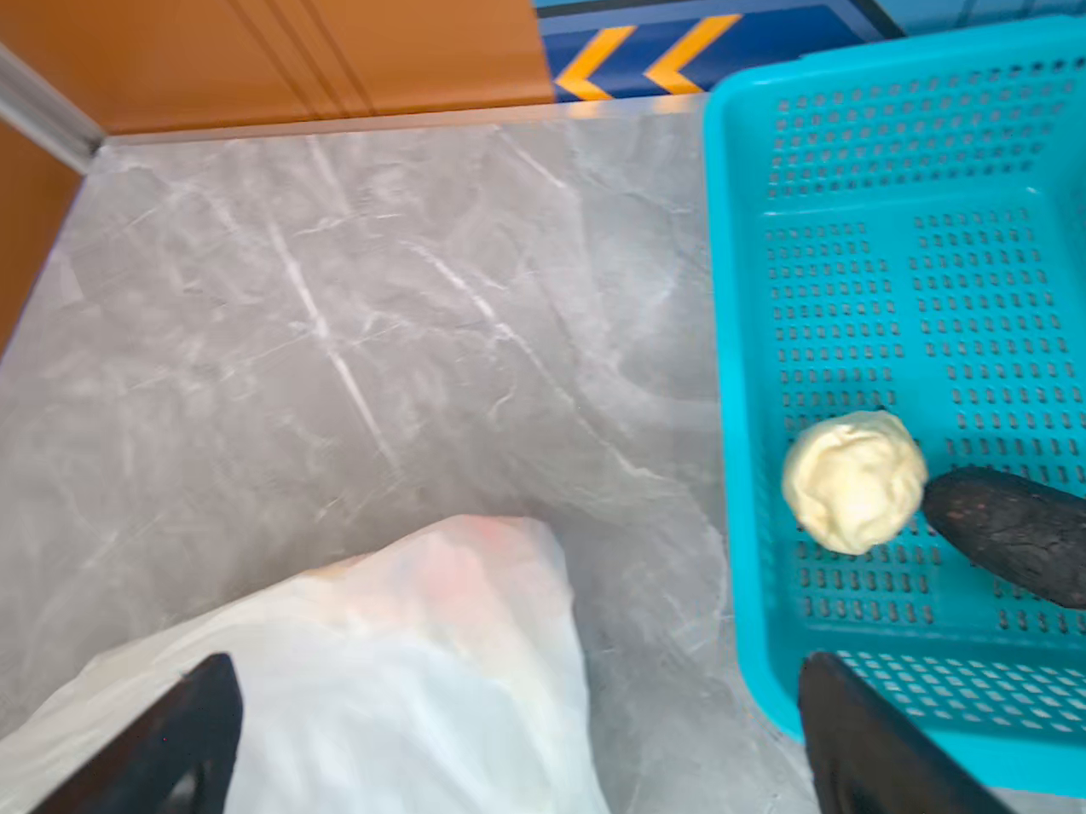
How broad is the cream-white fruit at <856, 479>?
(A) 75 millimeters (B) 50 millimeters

A

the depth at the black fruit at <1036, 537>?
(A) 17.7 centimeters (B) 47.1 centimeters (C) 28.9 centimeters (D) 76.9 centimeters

C

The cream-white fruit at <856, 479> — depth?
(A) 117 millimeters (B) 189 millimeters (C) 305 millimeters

C

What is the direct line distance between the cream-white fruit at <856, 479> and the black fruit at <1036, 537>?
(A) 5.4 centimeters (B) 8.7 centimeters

B

